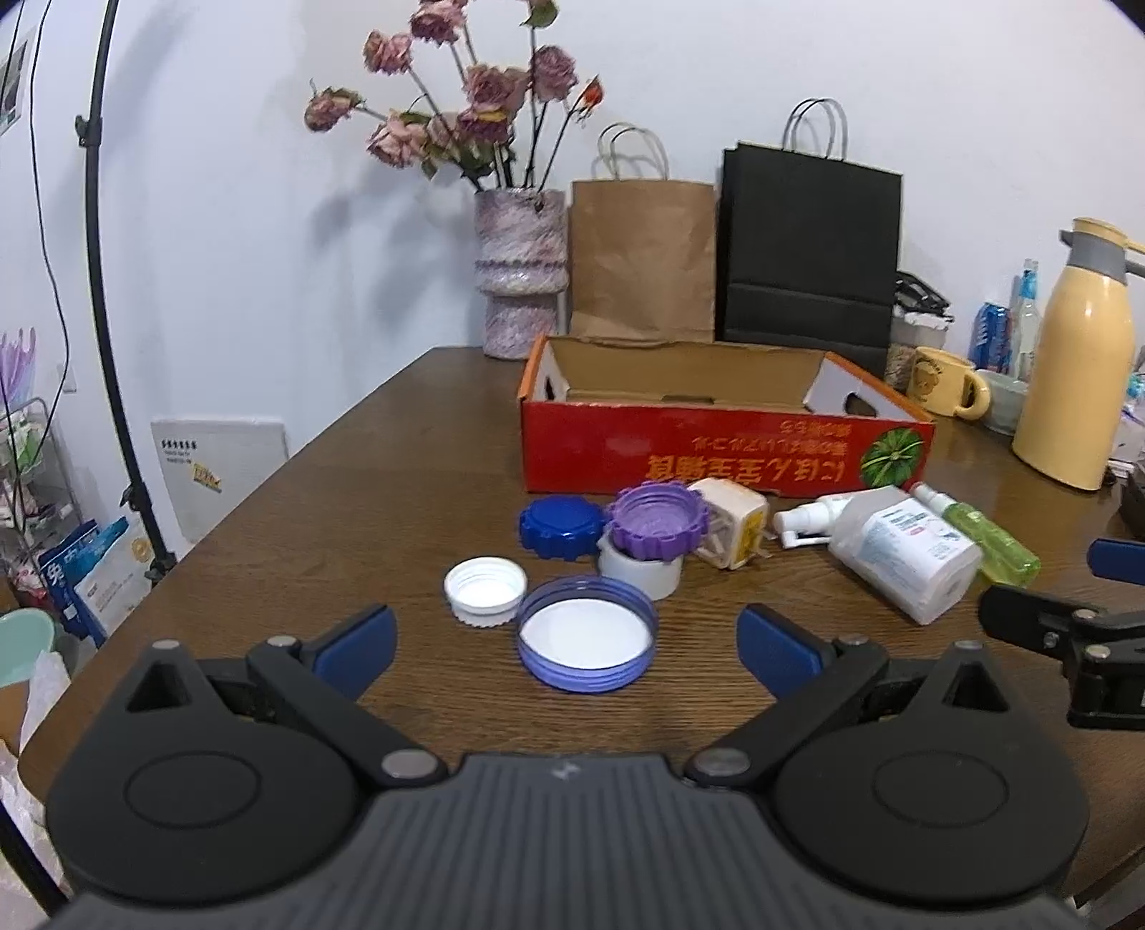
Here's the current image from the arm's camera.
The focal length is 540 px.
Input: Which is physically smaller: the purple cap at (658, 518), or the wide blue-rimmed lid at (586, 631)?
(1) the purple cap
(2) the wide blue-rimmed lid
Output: 1
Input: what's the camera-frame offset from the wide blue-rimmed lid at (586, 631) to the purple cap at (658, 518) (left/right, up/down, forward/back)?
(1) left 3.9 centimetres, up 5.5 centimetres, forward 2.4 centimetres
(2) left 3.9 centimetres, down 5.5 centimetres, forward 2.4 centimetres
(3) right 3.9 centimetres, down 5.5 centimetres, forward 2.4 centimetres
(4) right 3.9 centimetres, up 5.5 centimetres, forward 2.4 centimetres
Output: 4
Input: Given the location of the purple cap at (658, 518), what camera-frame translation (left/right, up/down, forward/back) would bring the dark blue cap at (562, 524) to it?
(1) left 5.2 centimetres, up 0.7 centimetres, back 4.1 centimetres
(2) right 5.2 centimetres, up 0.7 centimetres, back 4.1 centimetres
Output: 2
